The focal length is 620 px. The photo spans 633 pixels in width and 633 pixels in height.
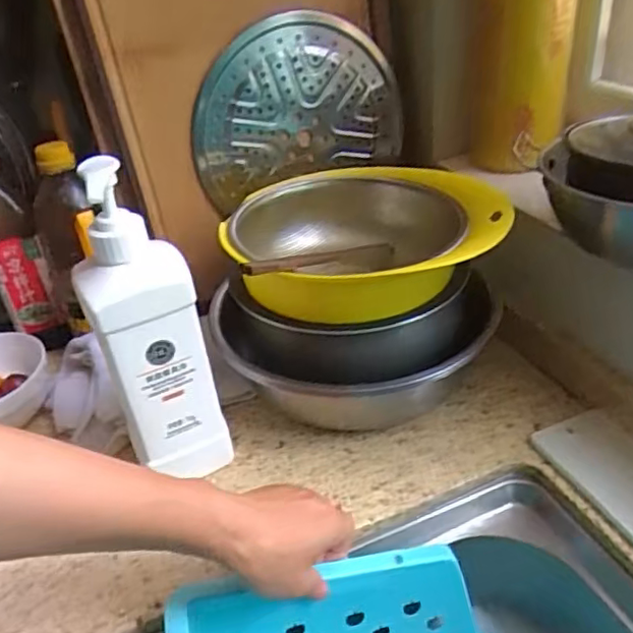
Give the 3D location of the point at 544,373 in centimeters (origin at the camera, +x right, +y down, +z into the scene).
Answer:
(23.9, 6.0, 64.8)

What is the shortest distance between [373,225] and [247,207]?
0.450ft

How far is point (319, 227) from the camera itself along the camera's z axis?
0.665 meters

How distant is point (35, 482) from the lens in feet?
1.035

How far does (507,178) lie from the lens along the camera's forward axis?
0.687m

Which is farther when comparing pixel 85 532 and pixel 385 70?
pixel 385 70

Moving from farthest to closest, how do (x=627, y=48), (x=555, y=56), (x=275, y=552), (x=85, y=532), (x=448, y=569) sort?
1. (x=627, y=48)
2. (x=555, y=56)
3. (x=448, y=569)
4. (x=275, y=552)
5. (x=85, y=532)

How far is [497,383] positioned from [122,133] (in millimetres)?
470

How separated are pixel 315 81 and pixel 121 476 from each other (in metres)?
0.507

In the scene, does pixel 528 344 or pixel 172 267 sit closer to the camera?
pixel 172 267

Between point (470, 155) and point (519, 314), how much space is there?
0.214 metres

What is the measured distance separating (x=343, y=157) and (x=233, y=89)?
0.157 metres

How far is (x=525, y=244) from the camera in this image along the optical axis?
0.650 metres

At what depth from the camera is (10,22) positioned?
76.6 cm

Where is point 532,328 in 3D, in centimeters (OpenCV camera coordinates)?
(23.0, 1.2, 65.6)

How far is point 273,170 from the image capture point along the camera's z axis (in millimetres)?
719

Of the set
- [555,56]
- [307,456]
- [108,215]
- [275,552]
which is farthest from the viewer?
[555,56]

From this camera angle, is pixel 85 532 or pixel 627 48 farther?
pixel 627 48

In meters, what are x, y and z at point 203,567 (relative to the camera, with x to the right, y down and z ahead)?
(-0.090, 0.200, 0.493)

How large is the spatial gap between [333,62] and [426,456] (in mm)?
437

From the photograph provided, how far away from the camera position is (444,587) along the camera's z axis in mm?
518

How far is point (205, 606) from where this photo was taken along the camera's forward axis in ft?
1.467

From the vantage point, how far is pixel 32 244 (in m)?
0.688
